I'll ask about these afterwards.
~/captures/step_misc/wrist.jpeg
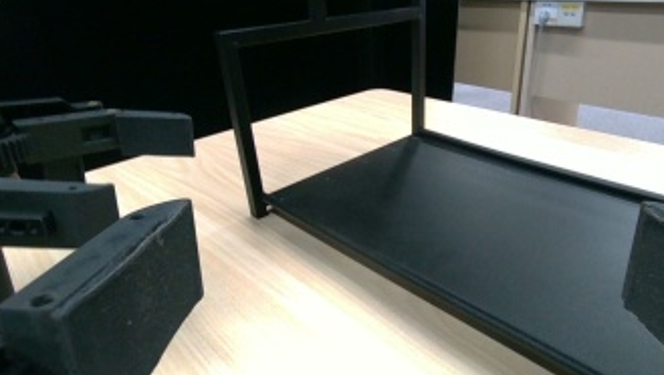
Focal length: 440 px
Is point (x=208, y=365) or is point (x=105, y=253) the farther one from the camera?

point (x=208, y=365)

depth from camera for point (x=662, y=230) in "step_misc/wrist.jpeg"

approx. 3.0 inches

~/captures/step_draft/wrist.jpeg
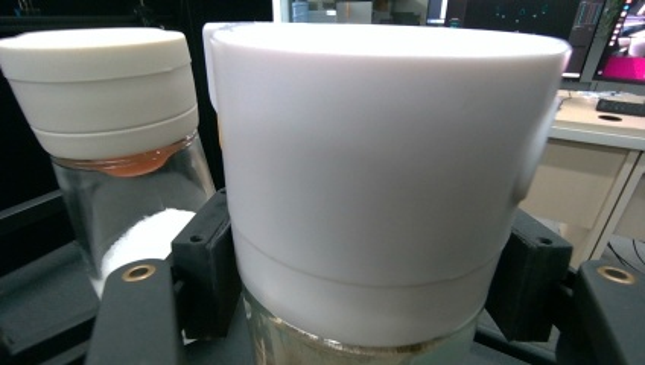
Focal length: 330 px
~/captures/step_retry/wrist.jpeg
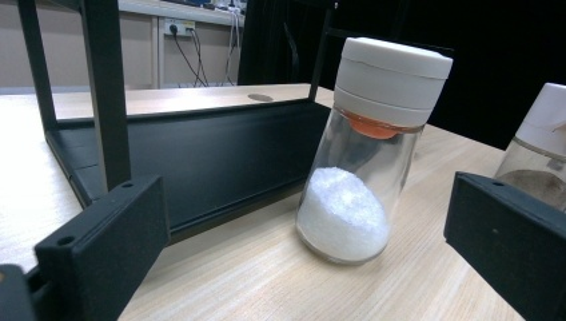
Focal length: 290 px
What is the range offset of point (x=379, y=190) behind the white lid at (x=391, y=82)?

approx. 1.3 inches

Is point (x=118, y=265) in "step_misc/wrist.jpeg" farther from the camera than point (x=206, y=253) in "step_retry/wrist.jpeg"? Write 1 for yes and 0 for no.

0

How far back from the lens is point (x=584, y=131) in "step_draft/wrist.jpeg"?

approx. 50.0 inches

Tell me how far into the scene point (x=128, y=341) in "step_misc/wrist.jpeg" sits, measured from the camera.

approx. 2.9 inches

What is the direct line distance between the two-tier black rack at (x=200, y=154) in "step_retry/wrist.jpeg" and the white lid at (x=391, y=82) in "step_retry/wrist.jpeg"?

approx. 9.3 inches

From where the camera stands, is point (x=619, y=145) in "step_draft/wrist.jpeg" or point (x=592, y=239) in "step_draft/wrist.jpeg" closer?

point (x=619, y=145) in "step_draft/wrist.jpeg"

